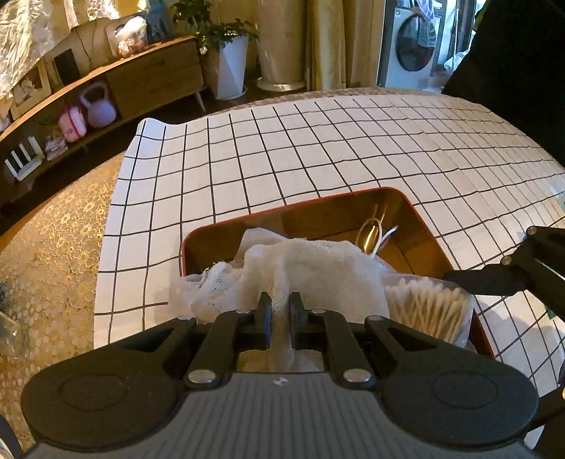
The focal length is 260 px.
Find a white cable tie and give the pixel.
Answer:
(374, 233)

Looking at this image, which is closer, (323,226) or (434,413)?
(434,413)

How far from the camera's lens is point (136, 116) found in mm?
1214

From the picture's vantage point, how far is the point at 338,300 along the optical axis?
0.128 metres

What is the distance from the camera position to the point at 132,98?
3.699ft

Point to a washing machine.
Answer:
[410, 46]

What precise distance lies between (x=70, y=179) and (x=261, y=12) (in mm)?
1477

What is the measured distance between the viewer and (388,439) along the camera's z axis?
0.038 m

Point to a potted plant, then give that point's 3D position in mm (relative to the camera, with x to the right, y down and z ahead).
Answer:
(230, 60), at (-294, -1010, 1275)

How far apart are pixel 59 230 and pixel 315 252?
1.234 ft

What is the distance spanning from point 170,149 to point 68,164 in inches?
57.96

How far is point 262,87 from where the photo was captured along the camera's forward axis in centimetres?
156.6

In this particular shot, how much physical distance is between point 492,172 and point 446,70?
2.301 m

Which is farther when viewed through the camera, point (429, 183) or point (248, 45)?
point (248, 45)

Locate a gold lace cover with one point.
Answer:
[53,247]

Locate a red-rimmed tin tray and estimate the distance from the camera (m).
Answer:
(417, 219), 0.196 m

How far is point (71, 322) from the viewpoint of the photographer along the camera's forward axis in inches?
8.30

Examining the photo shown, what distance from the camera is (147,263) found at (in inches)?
9.87

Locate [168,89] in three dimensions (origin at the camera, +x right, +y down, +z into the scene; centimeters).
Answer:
(-62.1, -80.7, 121.0)

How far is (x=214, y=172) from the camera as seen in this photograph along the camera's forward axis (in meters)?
0.331

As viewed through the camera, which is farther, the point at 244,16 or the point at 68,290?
the point at 244,16

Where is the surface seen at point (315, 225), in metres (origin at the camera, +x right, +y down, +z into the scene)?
(0.030, -0.008, 0.233)

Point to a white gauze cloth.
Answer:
[318, 268]
